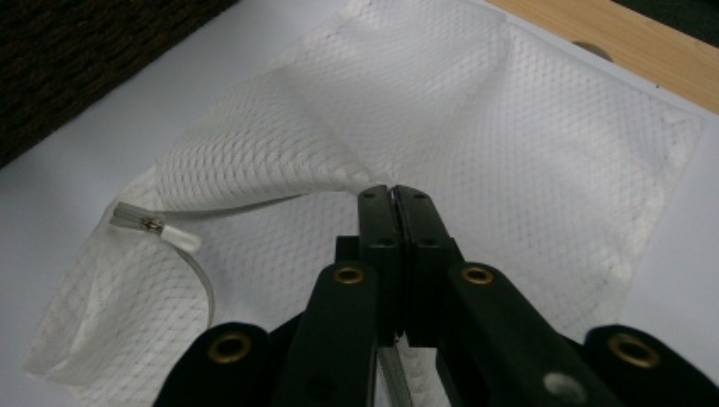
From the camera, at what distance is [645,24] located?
319mm

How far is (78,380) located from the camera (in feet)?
0.604

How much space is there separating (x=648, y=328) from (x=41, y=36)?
404 millimetres

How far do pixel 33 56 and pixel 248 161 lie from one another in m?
0.174

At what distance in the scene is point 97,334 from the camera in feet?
0.617

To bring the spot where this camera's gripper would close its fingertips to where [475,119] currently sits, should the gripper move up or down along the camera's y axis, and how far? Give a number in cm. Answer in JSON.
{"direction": "up", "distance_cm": 6.7}

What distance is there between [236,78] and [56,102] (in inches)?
4.86

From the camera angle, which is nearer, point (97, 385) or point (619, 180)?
point (97, 385)

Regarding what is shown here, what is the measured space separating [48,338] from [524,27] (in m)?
0.378

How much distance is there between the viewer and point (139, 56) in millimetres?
284

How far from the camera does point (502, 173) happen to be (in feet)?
0.810

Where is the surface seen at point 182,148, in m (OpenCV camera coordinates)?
(-0.094, -0.029, 0.196)

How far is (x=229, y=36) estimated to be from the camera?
0.306 meters

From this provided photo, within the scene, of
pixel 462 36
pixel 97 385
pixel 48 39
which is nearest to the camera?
pixel 97 385

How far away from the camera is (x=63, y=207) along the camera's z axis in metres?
0.246

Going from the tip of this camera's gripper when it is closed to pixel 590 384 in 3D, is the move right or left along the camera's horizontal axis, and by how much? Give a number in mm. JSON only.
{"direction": "right", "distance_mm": 21}

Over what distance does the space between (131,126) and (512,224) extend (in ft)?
0.906

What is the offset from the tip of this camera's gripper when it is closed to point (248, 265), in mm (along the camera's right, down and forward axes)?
(-71, 28, 94)

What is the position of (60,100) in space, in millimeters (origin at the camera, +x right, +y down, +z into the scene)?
(-211, -72, 258)

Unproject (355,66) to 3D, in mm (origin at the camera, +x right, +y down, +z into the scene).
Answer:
(-3, -107, 290)

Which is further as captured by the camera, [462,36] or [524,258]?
[462,36]

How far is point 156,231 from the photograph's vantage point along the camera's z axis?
0.659 ft

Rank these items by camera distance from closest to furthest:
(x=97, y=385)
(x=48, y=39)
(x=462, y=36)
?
1. (x=97, y=385)
2. (x=48, y=39)
3. (x=462, y=36)

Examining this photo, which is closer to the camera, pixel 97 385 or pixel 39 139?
pixel 97 385

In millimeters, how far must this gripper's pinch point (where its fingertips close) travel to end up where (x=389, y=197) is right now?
8

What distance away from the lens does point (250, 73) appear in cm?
28.9

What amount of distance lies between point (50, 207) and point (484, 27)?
0.345 metres
